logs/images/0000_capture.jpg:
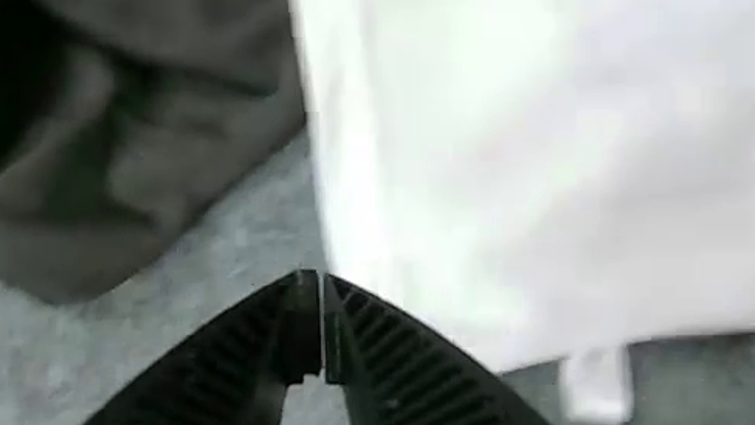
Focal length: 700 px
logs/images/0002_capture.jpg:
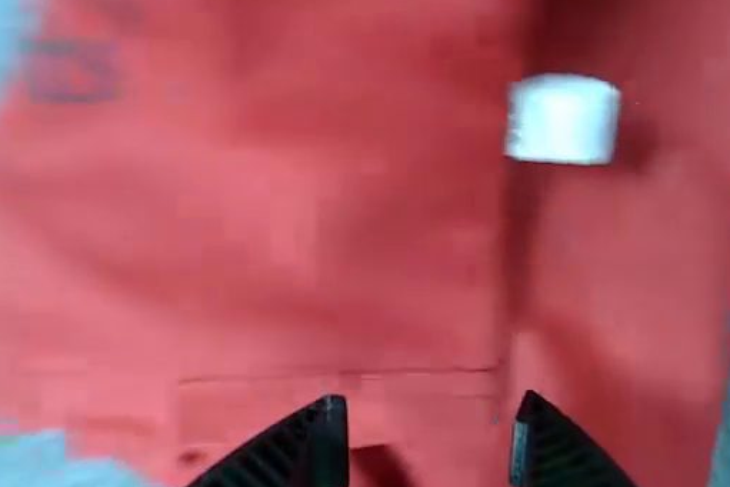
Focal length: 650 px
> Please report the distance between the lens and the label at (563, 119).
0.148 metres
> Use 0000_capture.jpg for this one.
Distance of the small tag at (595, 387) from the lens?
0.198 metres
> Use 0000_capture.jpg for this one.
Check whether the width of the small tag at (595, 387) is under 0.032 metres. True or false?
true
